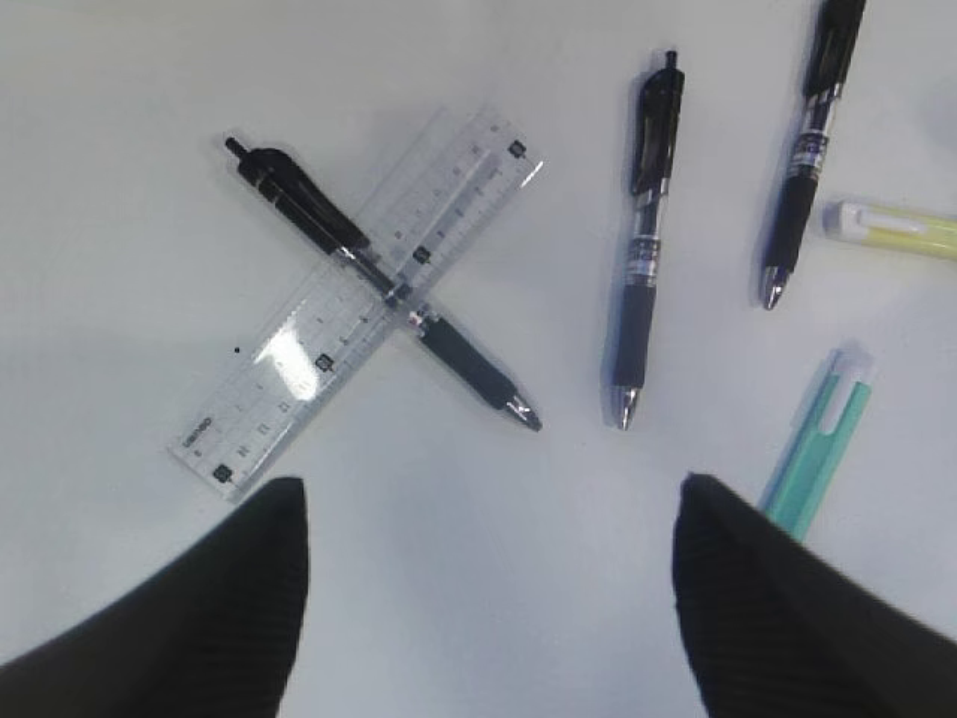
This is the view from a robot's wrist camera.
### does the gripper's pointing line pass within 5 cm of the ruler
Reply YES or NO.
YES.

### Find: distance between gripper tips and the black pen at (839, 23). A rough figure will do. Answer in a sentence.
The Euclidean distance from the gripper fingertips to the black pen at (839, 23) is 28 cm.

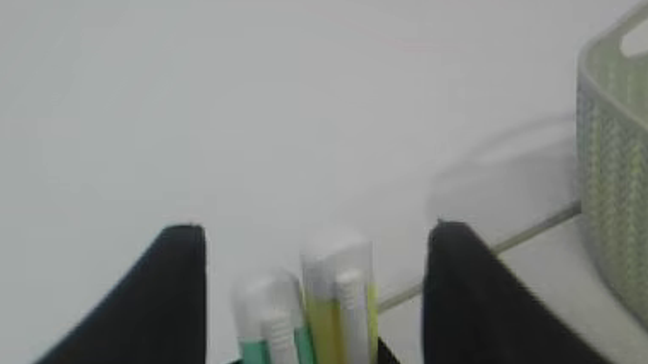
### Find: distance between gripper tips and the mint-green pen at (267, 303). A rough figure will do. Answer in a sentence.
The Euclidean distance from the gripper fingertips to the mint-green pen at (267, 303) is 6 cm.

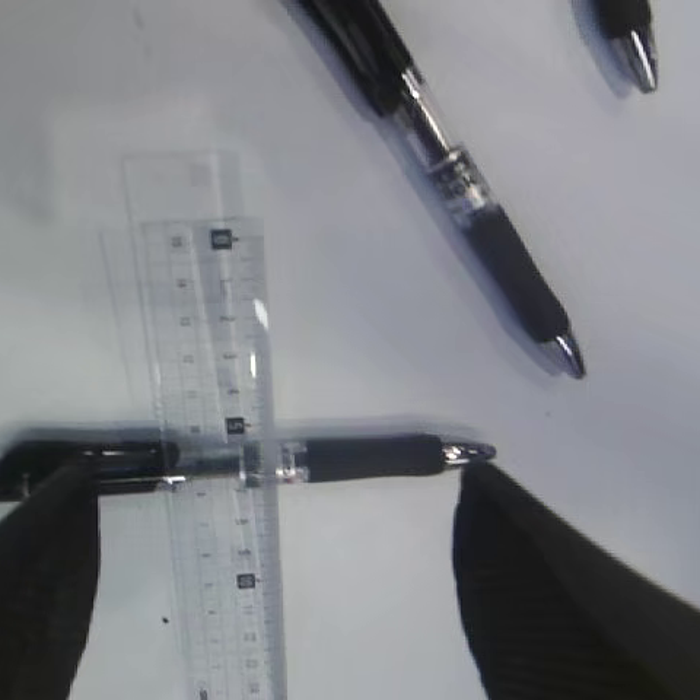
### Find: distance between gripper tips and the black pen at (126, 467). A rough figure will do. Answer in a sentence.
The Euclidean distance from the gripper fingertips to the black pen at (126, 467) is 8 cm.

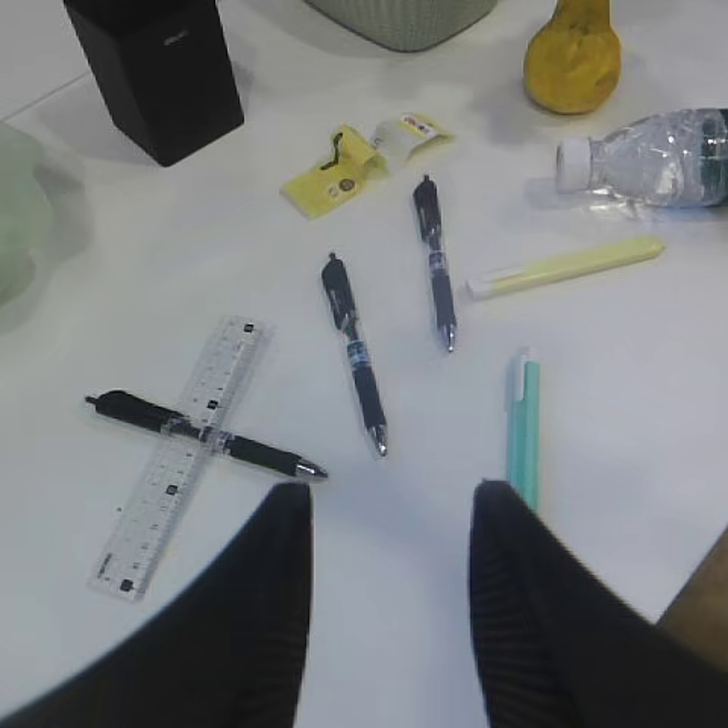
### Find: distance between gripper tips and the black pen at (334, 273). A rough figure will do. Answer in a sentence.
The Euclidean distance from the gripper fingertips to the black pen at (334, 273) is 35 cm.

